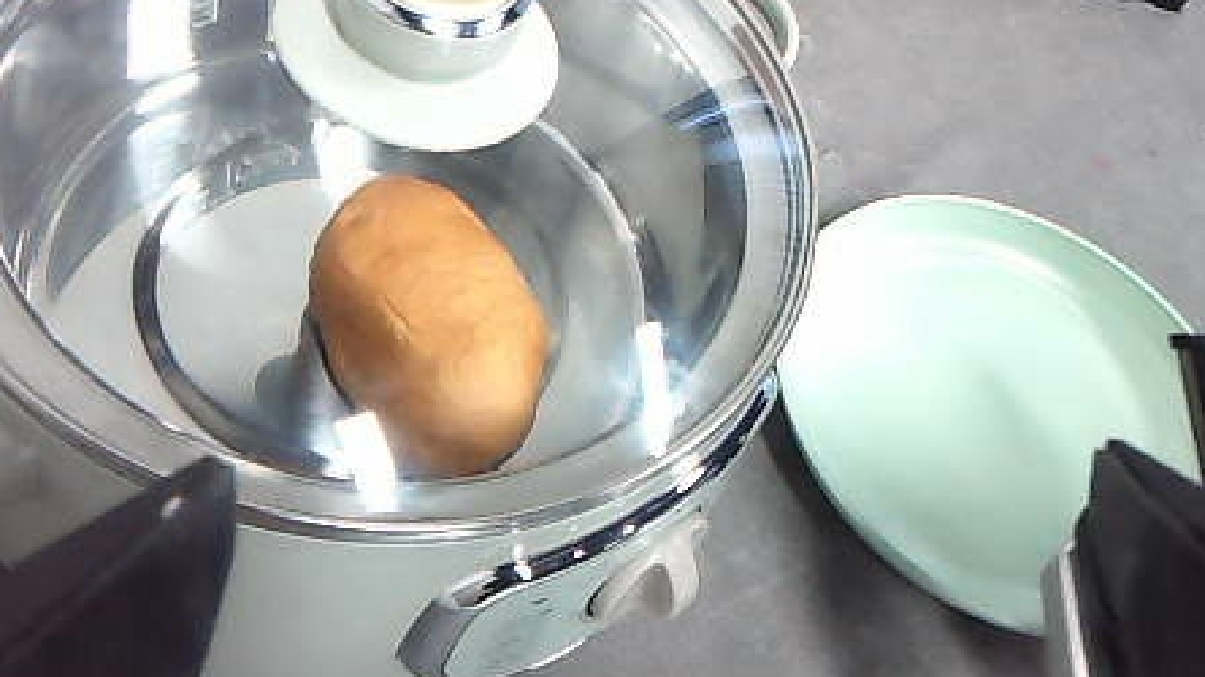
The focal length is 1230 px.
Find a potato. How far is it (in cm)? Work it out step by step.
Position in the image: (426, 315)
Opposite edges: (338, 212), (521, 440)
Apparent size = sqrt((521 - 338)^2 + (440 - 212)^2) = 292 px
Actual size ≈ 8.3 cm
Distance from the camera = focal length * actual size / apparent size = 1230 * 8.3 / 292 = 35.0 cm
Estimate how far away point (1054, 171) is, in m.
0.628
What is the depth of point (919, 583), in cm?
46.0
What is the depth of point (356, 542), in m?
0.261
